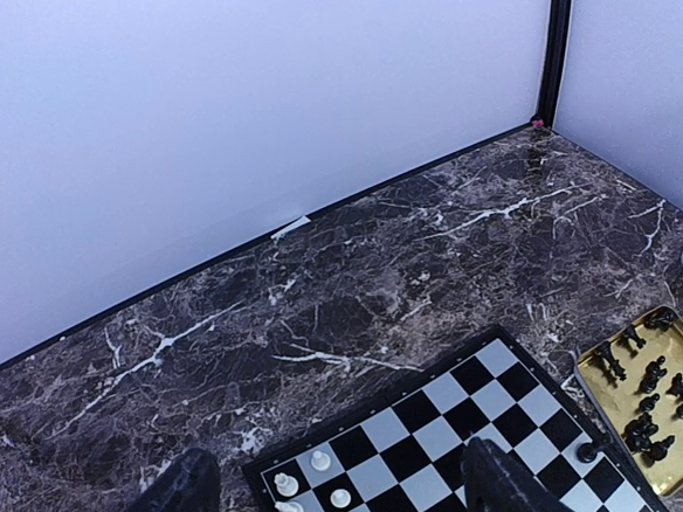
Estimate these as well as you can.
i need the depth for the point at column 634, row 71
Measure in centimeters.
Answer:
About 52.7cm.
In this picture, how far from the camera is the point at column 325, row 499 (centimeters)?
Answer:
About 28.1cm.
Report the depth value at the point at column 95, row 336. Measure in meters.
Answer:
About 0.435m.
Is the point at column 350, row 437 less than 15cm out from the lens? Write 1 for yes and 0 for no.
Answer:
0
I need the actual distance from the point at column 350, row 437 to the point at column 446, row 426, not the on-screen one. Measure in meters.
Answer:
About 0.083m.
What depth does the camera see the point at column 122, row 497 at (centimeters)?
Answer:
About 29.4cm.
